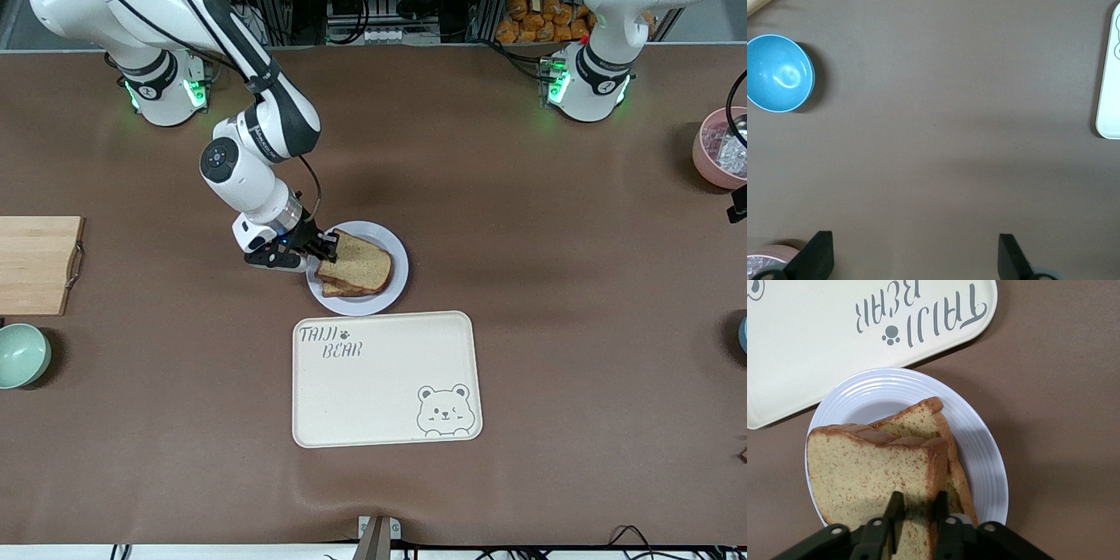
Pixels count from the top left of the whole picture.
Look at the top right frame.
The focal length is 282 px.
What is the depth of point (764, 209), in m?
0.598
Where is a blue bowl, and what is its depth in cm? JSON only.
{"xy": [774, 72], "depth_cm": 52.9}
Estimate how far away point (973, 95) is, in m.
0.553
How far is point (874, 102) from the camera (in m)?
0.554
